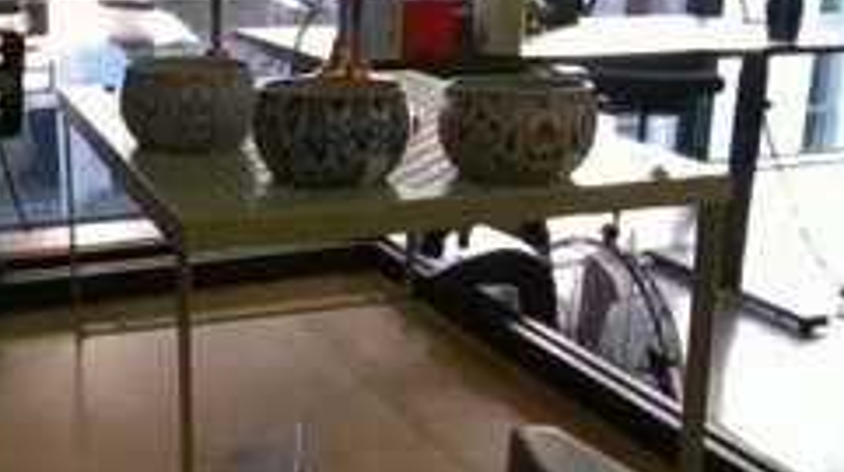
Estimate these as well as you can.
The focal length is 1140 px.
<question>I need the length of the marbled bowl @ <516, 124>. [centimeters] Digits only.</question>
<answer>6.2</answer>
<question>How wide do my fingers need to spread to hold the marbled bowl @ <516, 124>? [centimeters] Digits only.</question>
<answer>4.1</answer>
